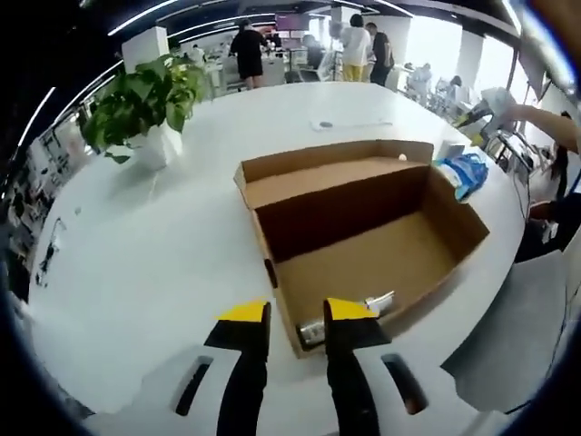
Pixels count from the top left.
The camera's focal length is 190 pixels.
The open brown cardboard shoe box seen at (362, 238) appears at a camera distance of 28 centimeters.
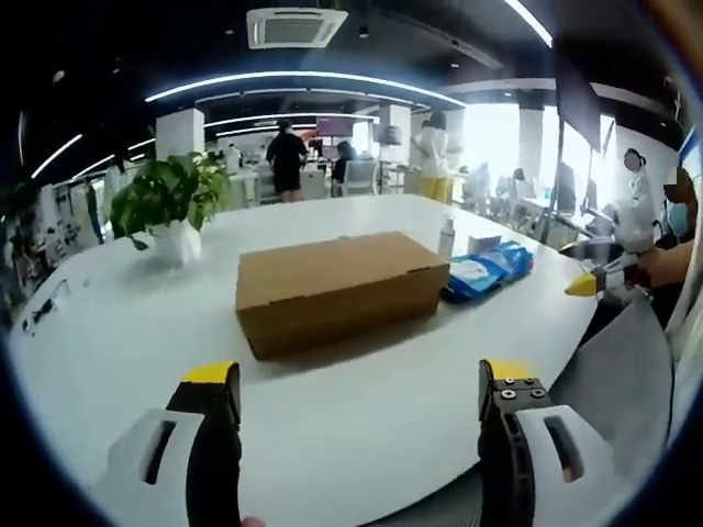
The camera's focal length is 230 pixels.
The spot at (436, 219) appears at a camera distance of 89 centimeters.
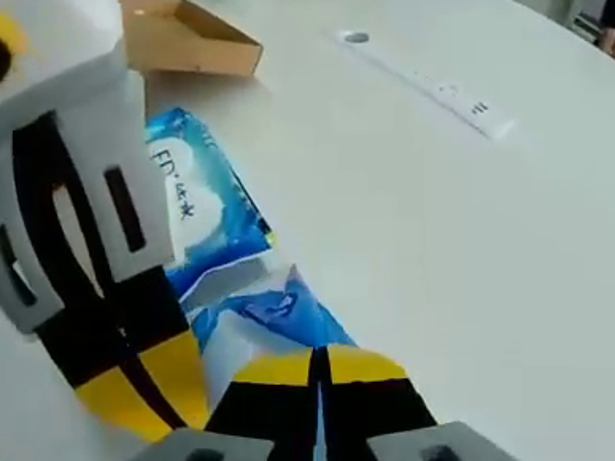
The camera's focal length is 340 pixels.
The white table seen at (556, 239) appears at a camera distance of 23 centimeters.
